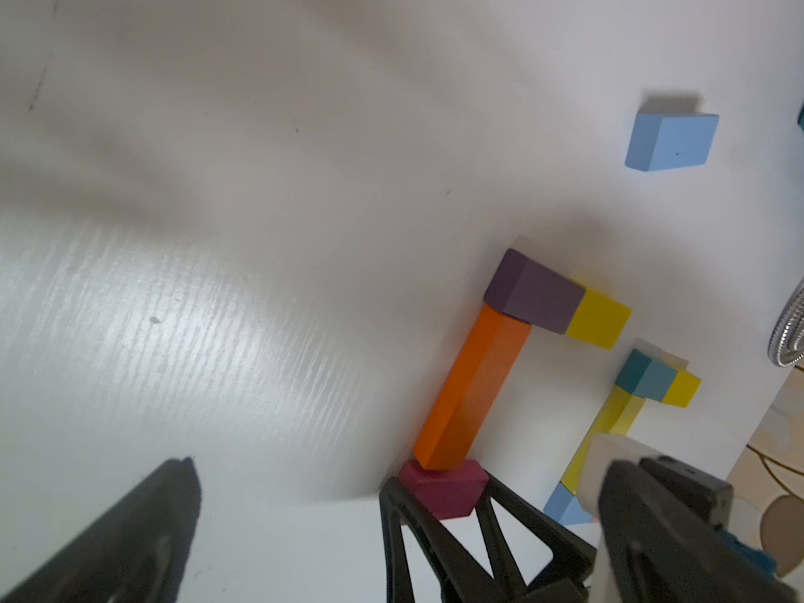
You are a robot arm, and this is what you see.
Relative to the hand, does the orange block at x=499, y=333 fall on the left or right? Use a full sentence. To reach the orange block at x=499, y=333, the hand has to go right.
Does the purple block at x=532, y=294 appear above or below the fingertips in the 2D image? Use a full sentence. The purple block at x=532, y=294 appears above the fingertips in the 2D image.
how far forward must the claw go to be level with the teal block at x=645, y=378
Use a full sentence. The remaining forward travel before the fingers are even with the teal block at x=645, y=378 is 182 mm.
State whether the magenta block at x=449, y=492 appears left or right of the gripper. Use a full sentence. With respect to the fingers, the magenta block at x=449, y=492 is located on the right.
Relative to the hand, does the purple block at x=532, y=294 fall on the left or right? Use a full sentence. Relative to the end effector, the purple block at x=532, y=294 falls on the right.
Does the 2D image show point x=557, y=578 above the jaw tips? No.
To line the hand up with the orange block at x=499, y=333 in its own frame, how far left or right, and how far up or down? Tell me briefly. It's 51 mm right and 48 mm down.
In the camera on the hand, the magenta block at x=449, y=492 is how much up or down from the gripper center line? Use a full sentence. The vertical component of the magenta block at x=449, y=492's offset from the gripper axis, in the wrist image, is 134 mm down.
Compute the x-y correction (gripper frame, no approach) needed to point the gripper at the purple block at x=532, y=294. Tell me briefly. You'd move 69 mm right and 32 mm down.
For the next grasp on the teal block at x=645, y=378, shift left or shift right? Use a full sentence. Horizontally, the teal block at x=645, y=378 is offset from the gripper to the right.
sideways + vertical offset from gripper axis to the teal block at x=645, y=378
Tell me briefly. The gripper should go 188 mm right and 142 mm down.
